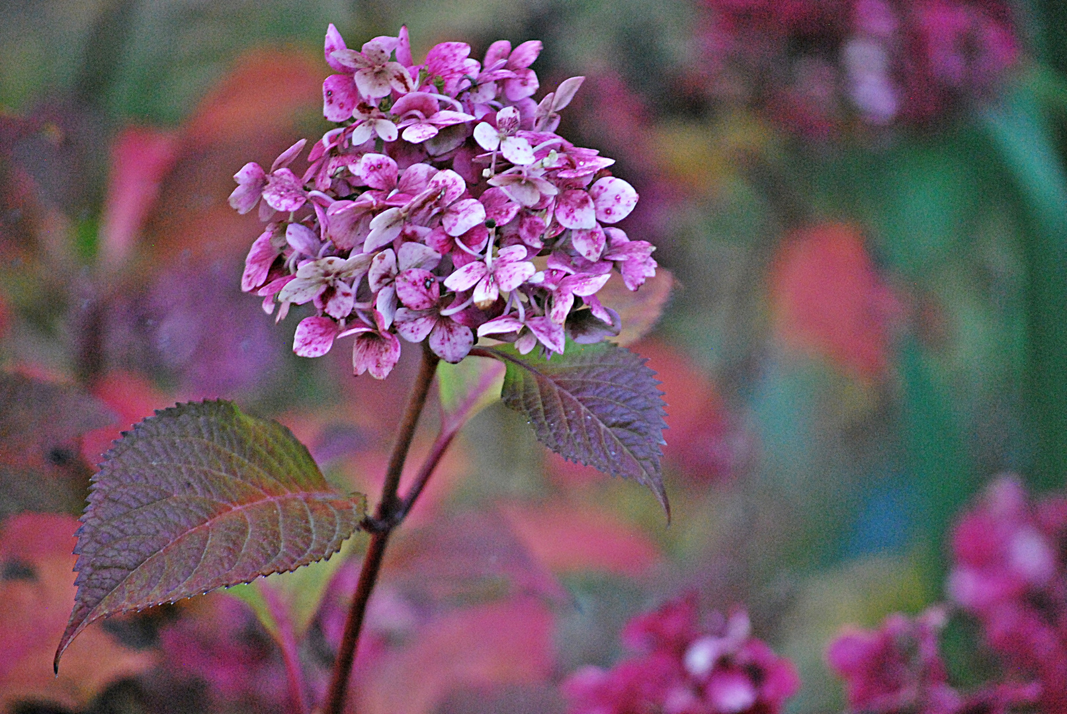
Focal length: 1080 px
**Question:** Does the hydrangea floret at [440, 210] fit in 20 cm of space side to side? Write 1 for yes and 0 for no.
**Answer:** 1

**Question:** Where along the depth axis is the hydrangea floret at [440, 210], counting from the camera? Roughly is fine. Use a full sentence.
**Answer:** Seen from the camera, the hydrangea floret at [440, 210] lies at a depth of 28 cm.

